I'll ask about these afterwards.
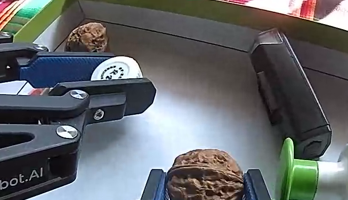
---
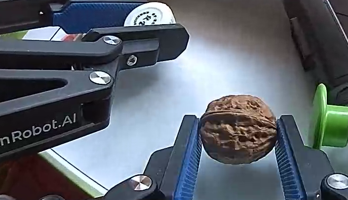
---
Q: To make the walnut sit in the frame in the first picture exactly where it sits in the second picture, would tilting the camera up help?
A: no
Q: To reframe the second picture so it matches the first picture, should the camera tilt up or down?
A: up
